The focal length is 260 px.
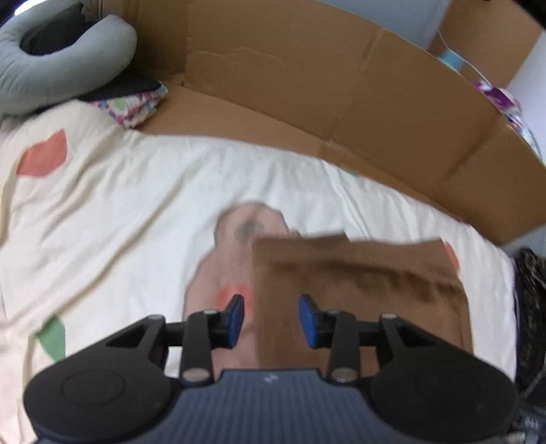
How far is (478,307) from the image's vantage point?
28.4 cm

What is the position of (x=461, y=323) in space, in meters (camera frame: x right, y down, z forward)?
(0.243, 0.107, 0.238)

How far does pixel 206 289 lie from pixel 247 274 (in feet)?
0.139

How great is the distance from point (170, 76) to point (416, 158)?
0.476m

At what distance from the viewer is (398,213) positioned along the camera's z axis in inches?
12.86

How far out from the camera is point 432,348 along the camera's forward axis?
61 mm

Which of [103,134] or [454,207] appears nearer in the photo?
[103,134]

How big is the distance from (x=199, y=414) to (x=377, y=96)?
1.290ft

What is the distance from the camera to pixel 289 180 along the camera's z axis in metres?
0.304

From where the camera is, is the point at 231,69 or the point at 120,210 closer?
the point at 120,210

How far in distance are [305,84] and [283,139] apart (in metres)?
0.097

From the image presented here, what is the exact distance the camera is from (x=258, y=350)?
0.207m

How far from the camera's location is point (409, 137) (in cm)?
32.2

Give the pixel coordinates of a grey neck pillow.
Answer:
(68, 61)

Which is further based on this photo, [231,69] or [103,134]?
[231,69]

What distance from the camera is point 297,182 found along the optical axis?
305 millimetres

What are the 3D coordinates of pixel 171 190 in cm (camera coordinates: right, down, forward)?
(-11.0, -5.4, 25.9)

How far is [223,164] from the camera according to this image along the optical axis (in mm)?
289
